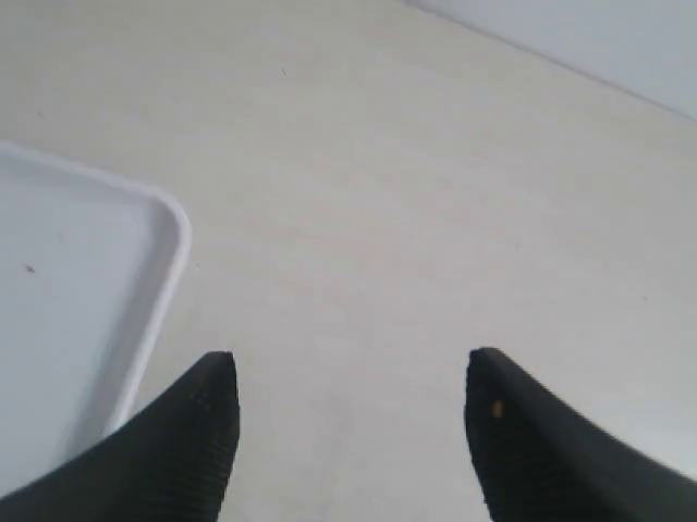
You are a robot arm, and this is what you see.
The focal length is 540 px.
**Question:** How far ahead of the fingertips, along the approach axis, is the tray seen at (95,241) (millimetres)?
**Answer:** Around 166 mm to go.

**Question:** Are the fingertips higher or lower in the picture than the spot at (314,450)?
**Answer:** The fingertips are higher in the picture.

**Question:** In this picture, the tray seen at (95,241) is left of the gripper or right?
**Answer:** Looks like left.

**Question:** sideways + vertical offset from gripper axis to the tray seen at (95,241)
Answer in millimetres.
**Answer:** It's 131 mm left and 26 mm down.

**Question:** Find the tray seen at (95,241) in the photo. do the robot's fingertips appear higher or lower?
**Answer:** In the photo, the robot's fingertips appear lower than the tray seen at (95,241).

